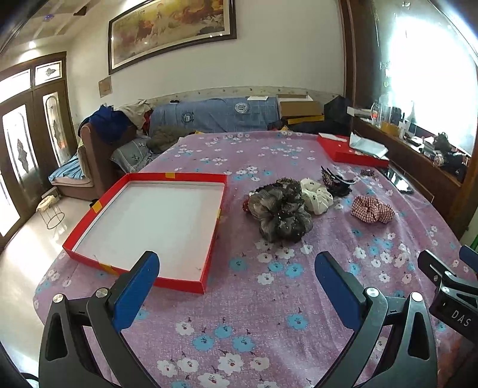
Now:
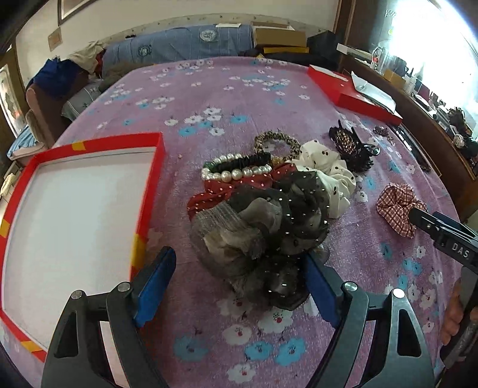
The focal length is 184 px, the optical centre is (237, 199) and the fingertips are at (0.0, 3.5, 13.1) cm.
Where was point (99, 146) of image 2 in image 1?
[186, 177]
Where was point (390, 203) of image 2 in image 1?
[358, 207]
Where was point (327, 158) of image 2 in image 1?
[313, 186]
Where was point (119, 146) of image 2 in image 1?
[200, 179]
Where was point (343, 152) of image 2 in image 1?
[328, 185]
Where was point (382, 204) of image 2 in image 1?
[353, 209]
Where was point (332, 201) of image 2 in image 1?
[313, 203]
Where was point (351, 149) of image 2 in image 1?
[331, 182]
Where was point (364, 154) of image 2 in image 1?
[343, 185]
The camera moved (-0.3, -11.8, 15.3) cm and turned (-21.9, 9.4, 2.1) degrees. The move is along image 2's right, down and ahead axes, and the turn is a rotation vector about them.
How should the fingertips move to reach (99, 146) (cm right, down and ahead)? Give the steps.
Same point in image 1: (186, 177)
Lens distortion: too large to triangulate
Estimated depth ≈ 18.3 cm
Right of the camera ≈ -18.0 cm
Down from the camera ≈ -6.9 cm
From the fingertips = (right, down, depth) - fingertips = (-18.0, -6.9, 18.3) - (0.0, 3.5, 13.1) = (-18.0, -10.4, 5.2) cm
Would closing now pinch that exact spot? no
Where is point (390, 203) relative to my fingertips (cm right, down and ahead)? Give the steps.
Same point in image 1: (358, 207)
Lens distortion: large, but it has little effect on this depth
Corrected for the turn = (358, 207) rotated by (21.9, -9.4, -2.1) degrees = (323, 133)
Disparity in y = 133 - 203 = -70 px
Pixels from centre = 133 - 199 = -66 px
Depth = (focal length * move down - pixels from centre * move ahead) / disparity = (184 * (-11.8) - (-66) * 15.3) / (-70) = (-2171.2 - (-1009.8)) / (-70) = -1161.4 / (-70) = 16.6 cm
Right of the camera ≈ 18.6 cm
Down from the camera ≈ 0.5 cm
From the fingertips = (right, down, depth) - fingertips = (18.6, 0.5, 16.6) - (0.0, 3.5, 13.1) = (18.6, -3.0, 3.5) cm
Would closing now pinch that exact spot? no
